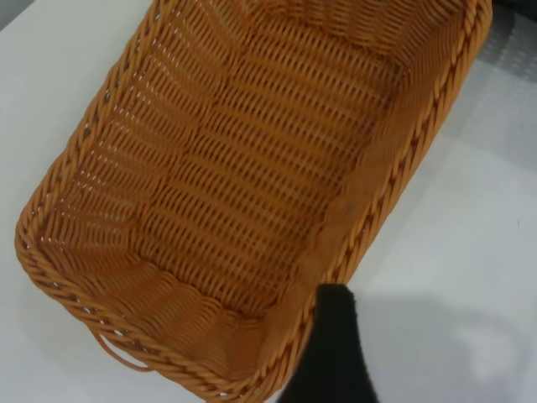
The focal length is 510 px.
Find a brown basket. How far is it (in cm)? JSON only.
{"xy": [241, 155], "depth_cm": 40.1}
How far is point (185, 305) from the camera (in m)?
0.356
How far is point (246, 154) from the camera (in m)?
0.398
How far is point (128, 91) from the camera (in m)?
0.353
